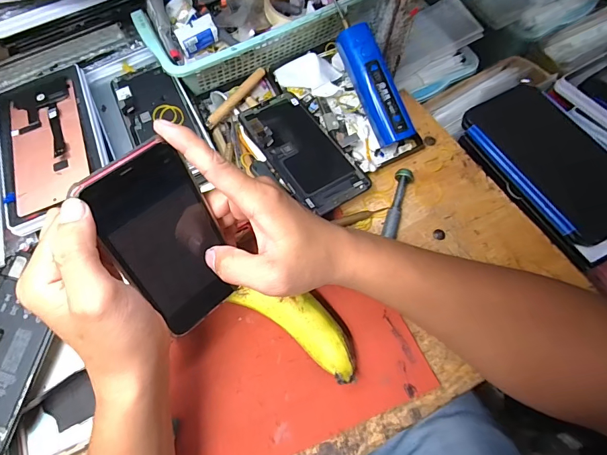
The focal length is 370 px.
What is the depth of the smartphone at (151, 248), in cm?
27.6
